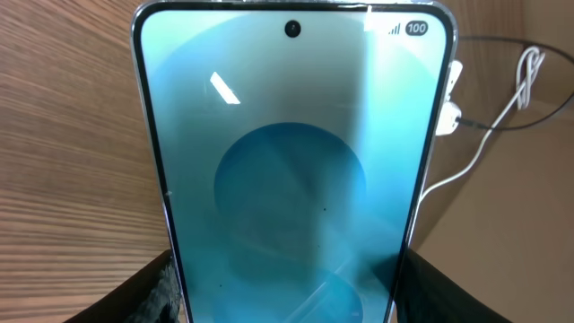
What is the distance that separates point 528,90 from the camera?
0.648m

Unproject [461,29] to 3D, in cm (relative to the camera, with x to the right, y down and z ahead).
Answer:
(25.8, -19.7, 42.7)

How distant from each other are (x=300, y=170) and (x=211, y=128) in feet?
0.081

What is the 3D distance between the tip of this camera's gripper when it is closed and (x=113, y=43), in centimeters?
18.5

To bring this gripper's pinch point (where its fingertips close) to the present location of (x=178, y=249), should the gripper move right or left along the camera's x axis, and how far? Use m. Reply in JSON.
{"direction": "left", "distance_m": 0.031}

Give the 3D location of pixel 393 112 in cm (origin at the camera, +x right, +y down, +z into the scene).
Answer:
(2.5, -1.2, 7.0)

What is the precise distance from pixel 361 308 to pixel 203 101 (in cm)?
8.0

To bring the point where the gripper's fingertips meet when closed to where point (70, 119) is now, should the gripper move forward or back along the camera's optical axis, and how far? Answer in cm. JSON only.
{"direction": "forward", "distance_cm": 9.9}

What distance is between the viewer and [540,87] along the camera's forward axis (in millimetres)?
735

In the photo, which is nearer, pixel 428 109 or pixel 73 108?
pixel 428 109

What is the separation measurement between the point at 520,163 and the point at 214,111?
2.984 feet

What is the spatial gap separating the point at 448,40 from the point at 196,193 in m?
0.071

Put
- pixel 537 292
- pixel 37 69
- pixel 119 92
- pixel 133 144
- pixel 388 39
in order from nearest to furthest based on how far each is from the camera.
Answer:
pixel 388 39 → pixel 37 69 → pixel 119 92 → pixel 133 144 → pixel 537 292

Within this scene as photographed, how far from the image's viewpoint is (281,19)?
6.2 centimetres

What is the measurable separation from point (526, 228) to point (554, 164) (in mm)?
168

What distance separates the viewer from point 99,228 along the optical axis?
0.793ft

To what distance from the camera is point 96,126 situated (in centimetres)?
20.5

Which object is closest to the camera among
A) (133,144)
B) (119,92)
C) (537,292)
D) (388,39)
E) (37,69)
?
(388,39)

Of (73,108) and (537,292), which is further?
(537,292)

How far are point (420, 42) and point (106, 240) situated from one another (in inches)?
11.03

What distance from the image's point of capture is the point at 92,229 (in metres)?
0.239

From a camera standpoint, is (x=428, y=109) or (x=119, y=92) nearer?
(x=428, y=109)

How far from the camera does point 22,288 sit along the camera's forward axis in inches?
8.98

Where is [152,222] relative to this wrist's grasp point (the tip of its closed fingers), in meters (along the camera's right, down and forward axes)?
(-0.125, 0.023, 0.174)

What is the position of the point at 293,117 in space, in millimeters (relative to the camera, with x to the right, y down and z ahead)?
(1, -11, 70)

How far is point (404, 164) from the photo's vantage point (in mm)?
75

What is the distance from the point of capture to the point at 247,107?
0.228ft
